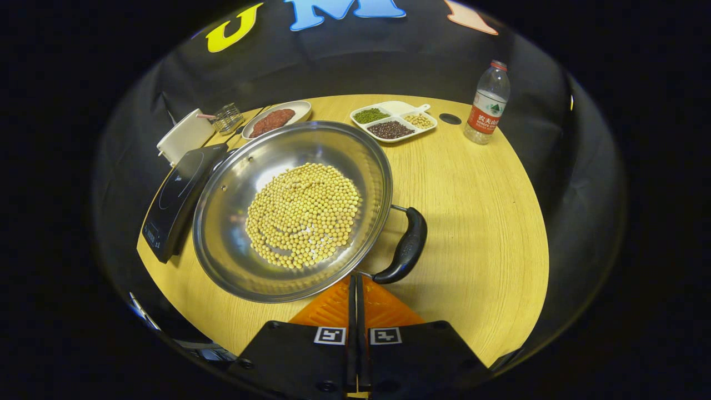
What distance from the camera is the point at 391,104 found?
379 mm

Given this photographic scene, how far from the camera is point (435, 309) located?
151 mm

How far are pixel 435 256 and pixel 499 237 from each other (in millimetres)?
104

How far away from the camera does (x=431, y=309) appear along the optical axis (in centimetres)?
15.1

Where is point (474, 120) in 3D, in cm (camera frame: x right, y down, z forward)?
(22.7, -18.3, 25.4)

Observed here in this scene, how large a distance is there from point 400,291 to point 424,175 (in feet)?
0.623

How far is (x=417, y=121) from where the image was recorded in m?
0.329

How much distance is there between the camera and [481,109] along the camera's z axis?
221 mm

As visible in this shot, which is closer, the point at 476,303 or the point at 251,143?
the point at 476,303

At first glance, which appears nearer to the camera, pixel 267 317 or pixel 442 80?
pixel 267 317

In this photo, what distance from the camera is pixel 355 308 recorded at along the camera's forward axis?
0.299 ft

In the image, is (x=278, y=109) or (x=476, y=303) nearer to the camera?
(x=476, y=303)

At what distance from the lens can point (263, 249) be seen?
0.678 feet

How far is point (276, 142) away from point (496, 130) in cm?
49.6

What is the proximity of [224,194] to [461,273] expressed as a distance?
0.360 metres

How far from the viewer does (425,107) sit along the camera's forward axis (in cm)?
34.7

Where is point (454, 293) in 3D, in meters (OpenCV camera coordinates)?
(0.110, 0.115, 0.157)
